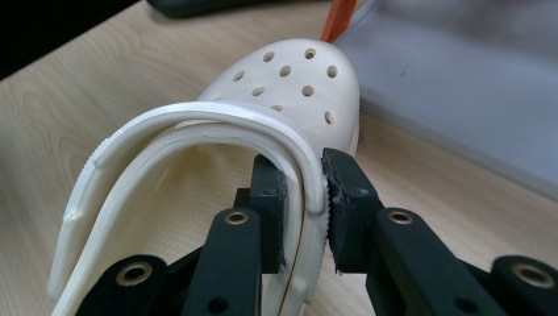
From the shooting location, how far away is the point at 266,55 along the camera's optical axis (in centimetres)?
17.1

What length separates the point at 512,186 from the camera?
0.580 feet

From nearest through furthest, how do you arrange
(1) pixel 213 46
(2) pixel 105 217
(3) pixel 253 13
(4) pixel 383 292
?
(4) pixel 383 292
(2) pixel 105 217
(1) pixel 213 46
(3) pixel 253 13

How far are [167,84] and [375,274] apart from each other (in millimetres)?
259

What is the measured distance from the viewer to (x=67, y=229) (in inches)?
3.56

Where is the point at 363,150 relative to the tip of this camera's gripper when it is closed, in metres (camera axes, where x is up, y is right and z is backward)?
(0.012, 0.052, -0.092)

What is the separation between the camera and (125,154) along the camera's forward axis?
0.090 meters

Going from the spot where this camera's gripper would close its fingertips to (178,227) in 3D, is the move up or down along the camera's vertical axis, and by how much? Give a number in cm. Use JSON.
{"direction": "down", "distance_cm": 2.5}

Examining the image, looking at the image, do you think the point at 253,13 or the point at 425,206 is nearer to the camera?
the point at 425,206

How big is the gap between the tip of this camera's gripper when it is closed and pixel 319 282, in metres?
0.084

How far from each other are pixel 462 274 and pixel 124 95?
298 mm

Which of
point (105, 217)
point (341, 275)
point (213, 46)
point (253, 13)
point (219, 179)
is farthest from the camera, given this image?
point (253, 13)

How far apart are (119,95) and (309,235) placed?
10.43 inches

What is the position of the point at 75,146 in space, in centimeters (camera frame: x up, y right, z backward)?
(0.9, -17.6, -24.7)

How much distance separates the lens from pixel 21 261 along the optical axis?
197mm

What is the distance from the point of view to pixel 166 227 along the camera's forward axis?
0.409 feet

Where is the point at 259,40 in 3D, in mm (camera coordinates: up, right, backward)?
(120, -19, -290)

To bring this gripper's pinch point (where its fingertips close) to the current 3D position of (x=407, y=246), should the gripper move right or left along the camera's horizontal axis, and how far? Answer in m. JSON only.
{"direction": "right", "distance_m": 0.018}

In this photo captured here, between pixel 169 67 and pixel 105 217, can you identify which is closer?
pixel 105 217

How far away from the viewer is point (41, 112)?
10.96 inches

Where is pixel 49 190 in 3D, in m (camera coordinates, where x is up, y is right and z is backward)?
(-0.026, -0.183, -0.226)

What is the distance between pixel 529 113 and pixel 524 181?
0.166ft

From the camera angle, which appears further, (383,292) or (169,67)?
(169,67)

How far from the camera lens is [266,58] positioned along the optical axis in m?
0.171

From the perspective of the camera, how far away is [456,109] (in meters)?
0.202
